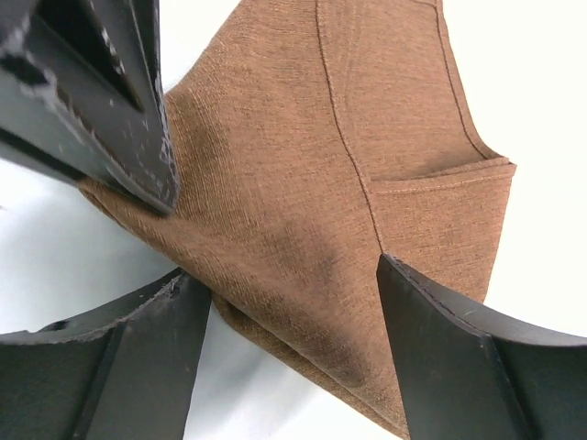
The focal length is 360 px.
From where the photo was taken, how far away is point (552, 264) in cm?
37.2

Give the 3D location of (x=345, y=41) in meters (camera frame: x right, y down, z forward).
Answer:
(0.030, -0.118, 0.234)

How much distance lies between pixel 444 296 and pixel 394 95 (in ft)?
0.627

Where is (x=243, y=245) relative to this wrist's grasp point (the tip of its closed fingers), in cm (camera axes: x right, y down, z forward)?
(-2.3, -0.7, 0.6)

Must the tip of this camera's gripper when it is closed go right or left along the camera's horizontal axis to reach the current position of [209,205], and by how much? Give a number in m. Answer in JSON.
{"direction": "left", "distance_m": 0.037}

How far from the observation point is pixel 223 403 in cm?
15.1

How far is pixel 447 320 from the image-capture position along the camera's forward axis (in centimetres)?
8.3

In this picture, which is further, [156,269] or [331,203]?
[331,203]

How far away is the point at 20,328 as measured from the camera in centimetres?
11.9

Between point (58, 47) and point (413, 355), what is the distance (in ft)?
0.392

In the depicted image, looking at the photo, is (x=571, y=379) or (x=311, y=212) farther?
(x=311, y=212)

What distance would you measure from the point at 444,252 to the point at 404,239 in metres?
0.033

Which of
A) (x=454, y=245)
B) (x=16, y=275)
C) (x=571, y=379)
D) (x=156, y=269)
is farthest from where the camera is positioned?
(x=454, y=245)

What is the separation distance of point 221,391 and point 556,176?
0.452m

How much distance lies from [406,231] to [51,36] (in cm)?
19.4

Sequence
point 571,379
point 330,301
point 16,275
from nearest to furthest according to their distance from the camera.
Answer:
point 571,379 → point 16,275 → point 330,301

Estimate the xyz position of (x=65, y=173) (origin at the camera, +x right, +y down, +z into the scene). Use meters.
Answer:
(-0.067, -0.014, 0.102)

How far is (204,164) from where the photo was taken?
0.155 m

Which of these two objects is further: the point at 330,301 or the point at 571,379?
the point at 330,301

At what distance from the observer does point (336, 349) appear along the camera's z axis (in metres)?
0.165

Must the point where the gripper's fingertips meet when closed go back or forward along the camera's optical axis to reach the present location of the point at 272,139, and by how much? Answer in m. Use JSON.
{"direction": "forward", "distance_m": 0.031}

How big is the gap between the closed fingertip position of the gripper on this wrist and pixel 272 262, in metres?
0.016

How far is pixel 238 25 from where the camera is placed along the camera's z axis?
0.183 metres

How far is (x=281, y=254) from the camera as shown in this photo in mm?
165

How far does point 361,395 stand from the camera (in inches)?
6.75

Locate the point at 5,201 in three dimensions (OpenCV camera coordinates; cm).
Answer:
(-10.4, -0.7, 12.5)
